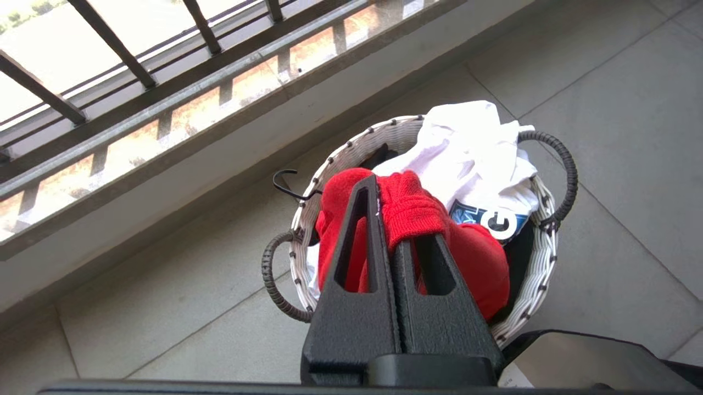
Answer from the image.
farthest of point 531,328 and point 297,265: point 531,328
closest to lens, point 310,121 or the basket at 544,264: the basket at 544,264
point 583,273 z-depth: 806 mm
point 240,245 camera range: 862 mm
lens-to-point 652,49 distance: 995 mm
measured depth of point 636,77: 970 mm
